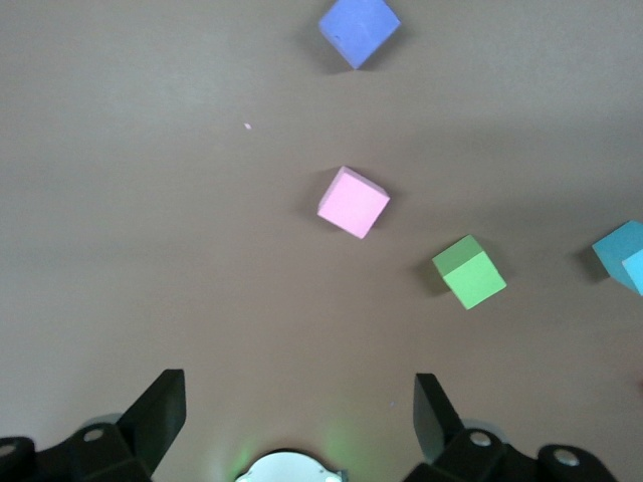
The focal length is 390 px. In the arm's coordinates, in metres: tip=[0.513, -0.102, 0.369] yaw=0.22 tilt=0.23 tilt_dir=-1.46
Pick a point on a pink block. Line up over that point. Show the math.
Pink block: pixel (354, 201)
Where the gripper would land: (321, 214)
Gap right in the picture ≈ 0.038 m
Gap up in the picture ≈ 0.016 m
Picture right, in the arm's axes = (cos(yaw), sin(yaw)) = (cos(0.22), sin(0.22)) = (0.976, 0.218)
Picture up, in the arm's axes = (-sin(yaw), cos(yaw)) = (-0.218, 0.976)
Move = gap right × picture right + gap up × picture up = 0.038 × (0.976, 0.218) + 0.016 × (-0.218, 0.976) = (0.034, 0.024) m
New position = tip + move = (0.513, -0.102) + (0.034, 0.024) = (0.547, -0.078) m
Length of the move = √(0.034² + 0.024²) = 0.042 m
Lined up before moving (within 0.02 m)? 0.042 ≥ 0.02, so no
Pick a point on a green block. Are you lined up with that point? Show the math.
Green block: pixel (465, 266)
Where the gripper would land: (321, 214)
Gap right in the picture ≈ 0.179 m
Gap up in the picture ≈ -0.071 m
Picture right, in the arm's axes = (cos(yaw), sin(yaw)) = (cos(0.22), sin(0.22)) = (0.976, 0.218)
Picture up, in the arm's axes = (-sin(yaw), cos(yaw)) = (-0.218, 0.976)
Move = gap right × picture right + gap up × picture up = 0.179 × (0.976, 0.218) + (-0.071) × (-0.218, 0.976) = (0.190, -0.030) m
New position = tip + move = (0.513, -0.102) + (0.190, -0.030) = (0.703, -0.132) m
Length of the move = √(0.190² + (-0.030)²) = 0.192 m
Lined up (within 0.02 m)? 0.192 ≥ 0.02, so no
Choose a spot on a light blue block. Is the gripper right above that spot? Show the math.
Light blue block: pixel (356, 25)
Where the gripper would land: (321, 214)
Gap right in the picture ≈ 0.040 m
Gap up in the picture ≈ 0.200 m
Picture right, in the arm's axes = (cos(yaw), sin(yaw)) = (cos(0.22), sin(0.22)) = (0.976, 0.218)
Picture up, in the arm's axes = (-sin(yaw), cos(yaw)) = (-0.218, 0.976)
Move = gap right × picture right + gap up × picture up = 0.040 × (0.976, 0.218) + 0.200 × (-0.218, 0.976) = (-0.005, 0.204) m
New position = tip + move = (0.513, -0.102) + (-0.005, 0.204) = (0.508, 0.102) m
Length of the move = √((-0.005)² + 0.204²) = 0.204 m
Lined up (within 0.02 m)? 0.204 ≥ 0.02, so no
